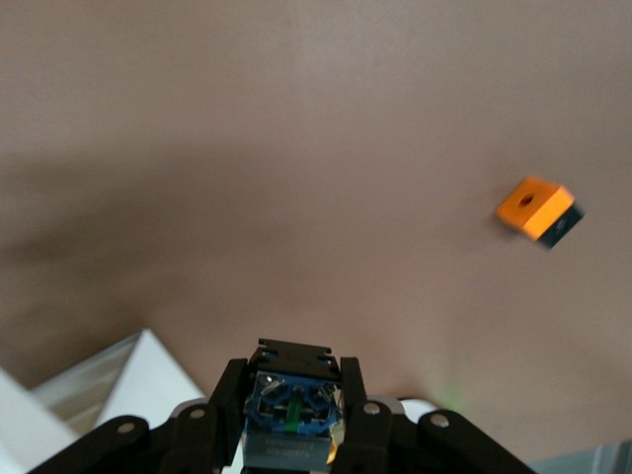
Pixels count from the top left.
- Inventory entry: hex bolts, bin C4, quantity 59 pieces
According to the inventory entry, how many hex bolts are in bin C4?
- 59 pieces
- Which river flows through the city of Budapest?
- The Danube
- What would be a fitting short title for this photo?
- Block Within a Gripper's View
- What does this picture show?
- A small orange and black block lies on a plain brownish surface, with black mechanical parts and a blue-lit component at the bottom edge.
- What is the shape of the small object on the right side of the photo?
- It is a box-like block with flat faces.
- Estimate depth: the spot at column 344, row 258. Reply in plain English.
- The estimated depth of the spot at column 344, row 258 from the camera is 60.3 cm.
